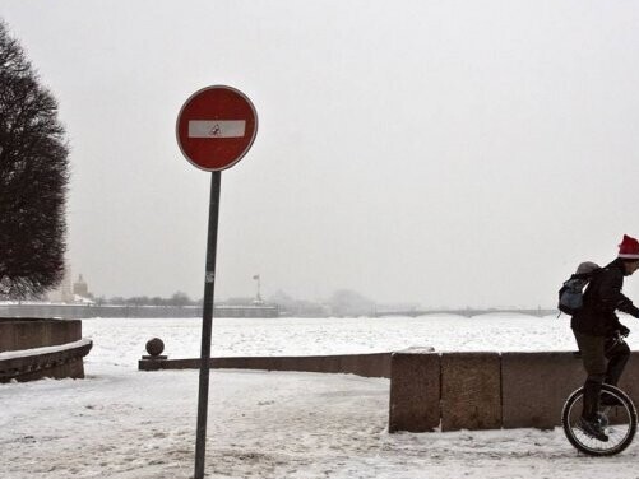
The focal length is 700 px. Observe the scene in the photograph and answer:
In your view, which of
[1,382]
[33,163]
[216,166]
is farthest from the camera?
[33,163]

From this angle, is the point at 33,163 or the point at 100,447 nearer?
the point at 100,447

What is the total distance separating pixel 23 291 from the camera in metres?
33.2

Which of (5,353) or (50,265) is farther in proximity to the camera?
(50,265)

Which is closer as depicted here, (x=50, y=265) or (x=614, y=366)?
(x=614, y=366)

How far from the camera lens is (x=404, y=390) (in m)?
7.00

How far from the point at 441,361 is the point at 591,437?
1656 millimetres

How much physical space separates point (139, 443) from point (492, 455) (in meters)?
3.33

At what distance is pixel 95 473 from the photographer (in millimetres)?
5553

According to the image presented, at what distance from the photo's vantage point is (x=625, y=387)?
7000mm

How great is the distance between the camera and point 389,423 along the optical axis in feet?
23.1

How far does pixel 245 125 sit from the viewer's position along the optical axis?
530 centimetres

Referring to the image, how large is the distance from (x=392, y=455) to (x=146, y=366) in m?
18.1

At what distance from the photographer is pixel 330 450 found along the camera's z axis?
6.19 m

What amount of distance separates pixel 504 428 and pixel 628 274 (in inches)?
85.4

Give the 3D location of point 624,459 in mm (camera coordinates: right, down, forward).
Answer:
(2526, 1823, 5589)

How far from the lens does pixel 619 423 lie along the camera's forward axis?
18.9ft

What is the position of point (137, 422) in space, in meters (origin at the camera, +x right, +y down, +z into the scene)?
(-2.14, 2.16, 8.33)

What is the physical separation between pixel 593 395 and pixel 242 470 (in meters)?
2.98

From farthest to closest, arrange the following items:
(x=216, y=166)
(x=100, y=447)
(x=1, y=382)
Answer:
1. (x=1, y=382)
2. (x=100, y=447)
3. (x=216, y=166)

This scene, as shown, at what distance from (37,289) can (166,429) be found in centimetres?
2777

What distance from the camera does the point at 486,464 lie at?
18.0 ft

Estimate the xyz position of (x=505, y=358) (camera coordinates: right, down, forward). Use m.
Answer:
(1.91, 1.22, 7.00)
